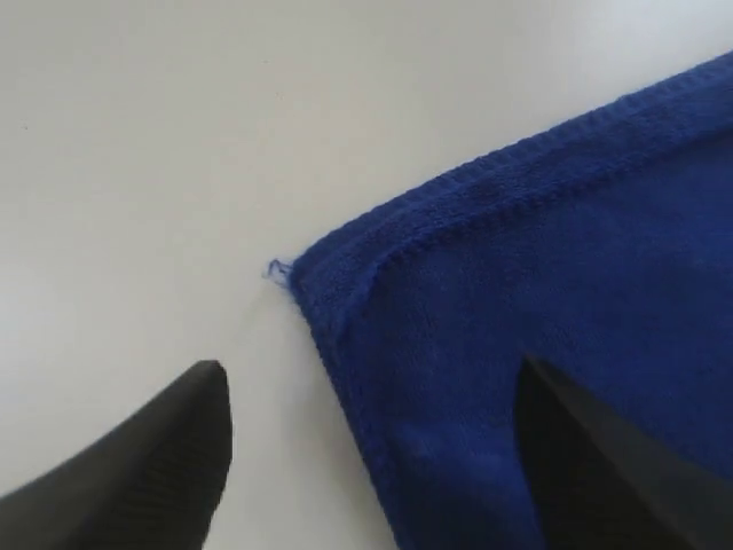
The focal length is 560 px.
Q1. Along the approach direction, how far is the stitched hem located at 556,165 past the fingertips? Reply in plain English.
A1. The stitched hem located at 556,165 lies ahead of the gripper tips, along the gripper axis, by 5.9 cm.

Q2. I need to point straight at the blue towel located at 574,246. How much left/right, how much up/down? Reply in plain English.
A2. The lateral and vertical move bringing the gripper in line with the blue towel located at 574,246 is 5.5 cm to the right and 1.8 cm up.

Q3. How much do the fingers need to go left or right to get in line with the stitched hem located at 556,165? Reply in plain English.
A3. Measured left/right from the fingertips, the stitched hem located at 556,165 sits 5.3 cm to the right.

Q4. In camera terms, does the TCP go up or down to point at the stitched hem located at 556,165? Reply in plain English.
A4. Per the wrist feed, pointing the jaws at the stitched hem located at 556,165 needs a move up.

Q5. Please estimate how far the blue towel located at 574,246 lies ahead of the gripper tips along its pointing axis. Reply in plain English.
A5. Measured along the approach axis, the fingertips are short of the blue towel located at 574,246 by 4.4 cm.

